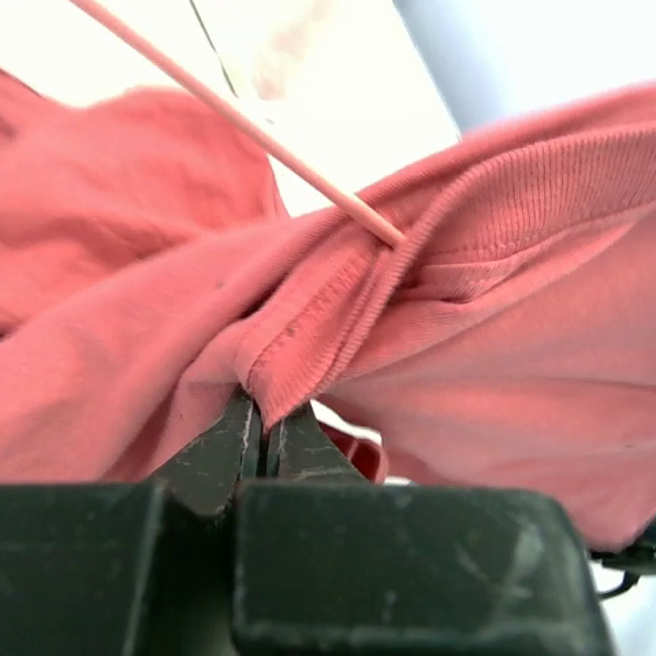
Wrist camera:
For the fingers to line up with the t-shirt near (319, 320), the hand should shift 11 mm to the right.
